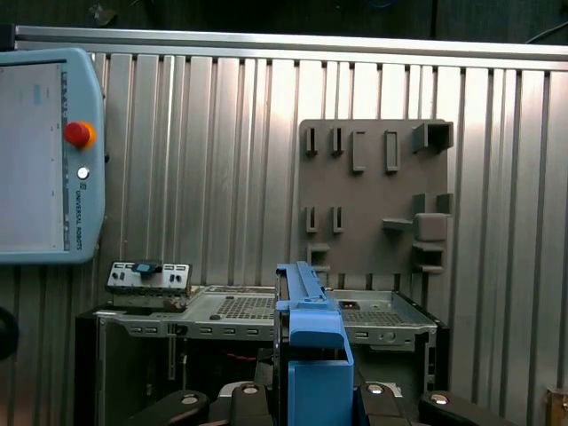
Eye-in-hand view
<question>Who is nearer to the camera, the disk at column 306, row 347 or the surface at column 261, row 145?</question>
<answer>disk at column 306, row 347</answer>
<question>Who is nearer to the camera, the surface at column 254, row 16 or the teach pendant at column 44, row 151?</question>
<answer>teach pendant at column 44, row 151</answer>
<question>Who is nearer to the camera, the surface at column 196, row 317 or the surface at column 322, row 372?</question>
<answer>surface at column 322, row 372</answer>
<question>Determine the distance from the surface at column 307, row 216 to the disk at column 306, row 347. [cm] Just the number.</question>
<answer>36.8</answer>
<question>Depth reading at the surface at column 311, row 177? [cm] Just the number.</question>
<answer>49.8</answer>
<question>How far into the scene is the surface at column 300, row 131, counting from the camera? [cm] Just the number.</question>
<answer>49.8</answer>
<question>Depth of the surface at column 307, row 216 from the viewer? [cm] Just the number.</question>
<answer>47.7</answer>
